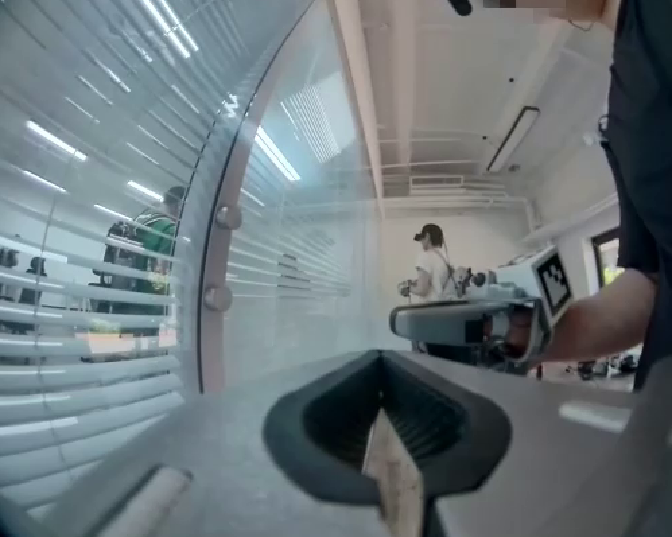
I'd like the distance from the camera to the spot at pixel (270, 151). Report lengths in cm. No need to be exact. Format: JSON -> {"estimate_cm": 35}
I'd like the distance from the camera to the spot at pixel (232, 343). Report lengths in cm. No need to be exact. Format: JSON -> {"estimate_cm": 28}
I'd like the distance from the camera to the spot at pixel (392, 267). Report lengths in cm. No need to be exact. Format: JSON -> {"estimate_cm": 344}
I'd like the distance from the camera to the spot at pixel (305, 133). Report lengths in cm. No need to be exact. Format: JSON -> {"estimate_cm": 50}
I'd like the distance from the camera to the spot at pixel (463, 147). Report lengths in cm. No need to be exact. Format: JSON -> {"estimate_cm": 244}
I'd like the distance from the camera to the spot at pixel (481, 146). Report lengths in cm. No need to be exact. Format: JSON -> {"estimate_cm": 231}
